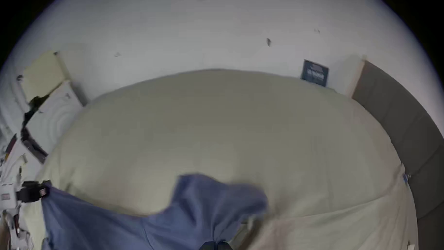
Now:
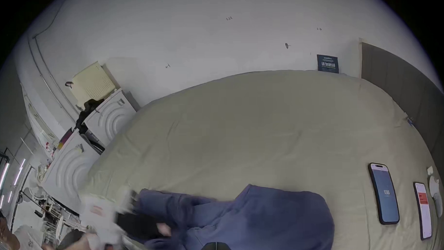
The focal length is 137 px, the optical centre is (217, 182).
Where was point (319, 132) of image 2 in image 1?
[288, 224]
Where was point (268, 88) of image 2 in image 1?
[226, 100]
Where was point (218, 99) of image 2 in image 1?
[153, 112]
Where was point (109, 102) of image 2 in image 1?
[54, 98]
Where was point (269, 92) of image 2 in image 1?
[226, 109]
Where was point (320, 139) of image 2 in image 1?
[286, 241]
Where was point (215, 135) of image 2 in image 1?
[123, 200]
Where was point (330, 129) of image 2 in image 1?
[309, 215]
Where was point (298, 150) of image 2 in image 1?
out of view
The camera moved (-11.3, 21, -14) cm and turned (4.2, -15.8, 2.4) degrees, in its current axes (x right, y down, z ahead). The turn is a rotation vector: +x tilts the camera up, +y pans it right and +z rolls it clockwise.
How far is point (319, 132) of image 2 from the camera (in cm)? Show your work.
In image 1: (288, 224)
Lens distortion: too large to triangulate
Estimated depth ≈ 29.3 cm
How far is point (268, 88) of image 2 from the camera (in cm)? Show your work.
In image 1: (226, 100)
Lens distortion: too large to triangulate
Estimated depth ≈ 52.4 cm
